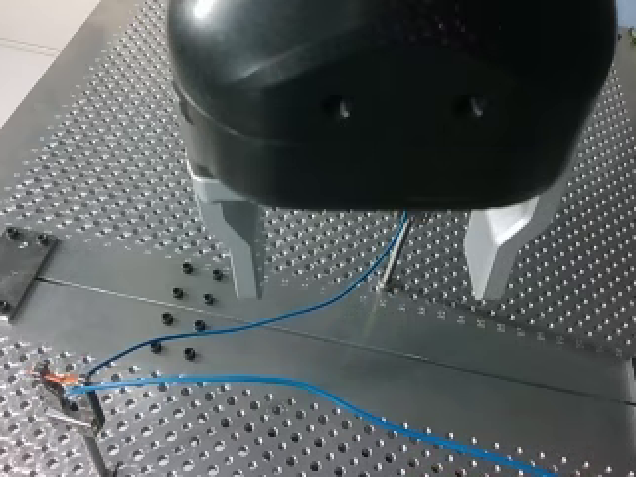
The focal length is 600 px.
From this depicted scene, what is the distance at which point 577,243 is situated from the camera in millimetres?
687

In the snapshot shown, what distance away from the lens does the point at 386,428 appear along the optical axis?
1.684 ft

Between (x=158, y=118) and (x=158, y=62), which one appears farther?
(x=158, y=62)

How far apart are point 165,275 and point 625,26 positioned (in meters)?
0.888

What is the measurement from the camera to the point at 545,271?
653 mm

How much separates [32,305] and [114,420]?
0.140m

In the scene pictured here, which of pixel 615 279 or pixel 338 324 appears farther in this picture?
pixel 615 279

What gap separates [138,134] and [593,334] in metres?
0.545

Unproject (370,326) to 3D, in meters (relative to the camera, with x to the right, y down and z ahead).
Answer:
(0.051, 0.086, 0.580)

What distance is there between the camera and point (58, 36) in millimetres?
1823

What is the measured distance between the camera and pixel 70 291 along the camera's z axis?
1.850ft

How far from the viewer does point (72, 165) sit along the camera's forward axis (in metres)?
0.666

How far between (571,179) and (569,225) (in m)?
0.082

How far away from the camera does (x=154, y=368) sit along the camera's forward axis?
525mm

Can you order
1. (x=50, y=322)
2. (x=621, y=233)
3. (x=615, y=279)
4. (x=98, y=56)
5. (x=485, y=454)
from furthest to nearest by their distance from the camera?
(x=98, y=56) → (x=621, y=233) → (x=615, y=279) → (x=50, y=322) → (x=485, y=454)

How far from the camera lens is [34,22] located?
5.908ft

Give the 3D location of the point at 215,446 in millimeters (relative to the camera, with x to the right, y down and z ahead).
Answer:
(-83, 169, 488)

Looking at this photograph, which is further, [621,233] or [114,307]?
[621,233]

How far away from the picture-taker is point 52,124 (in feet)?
2.313

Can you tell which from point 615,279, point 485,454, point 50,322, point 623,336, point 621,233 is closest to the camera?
point 485,454

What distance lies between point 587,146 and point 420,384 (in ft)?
1.465

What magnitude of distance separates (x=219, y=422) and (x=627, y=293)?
17.69 inches

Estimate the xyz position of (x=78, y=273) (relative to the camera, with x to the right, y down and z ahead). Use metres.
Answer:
(-0.228, 0.033, 0.578)
